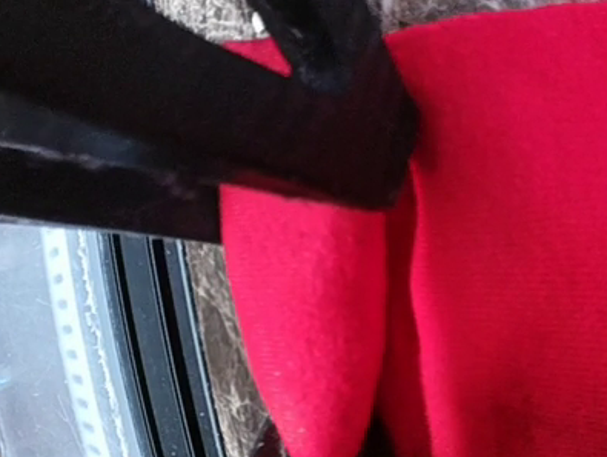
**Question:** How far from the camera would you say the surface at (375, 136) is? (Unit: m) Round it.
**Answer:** The depth is 0.06 meters.

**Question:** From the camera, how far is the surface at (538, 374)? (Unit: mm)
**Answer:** About 59 millimeters from the camera.

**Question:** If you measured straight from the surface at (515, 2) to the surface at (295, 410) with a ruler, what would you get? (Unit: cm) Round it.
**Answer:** Best guess: 6 centimeters.

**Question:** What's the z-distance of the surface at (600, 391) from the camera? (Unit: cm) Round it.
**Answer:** Roughly 5 centimeters.

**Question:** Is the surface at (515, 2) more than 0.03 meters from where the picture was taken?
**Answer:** Yes

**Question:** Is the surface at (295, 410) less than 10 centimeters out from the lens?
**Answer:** Yes

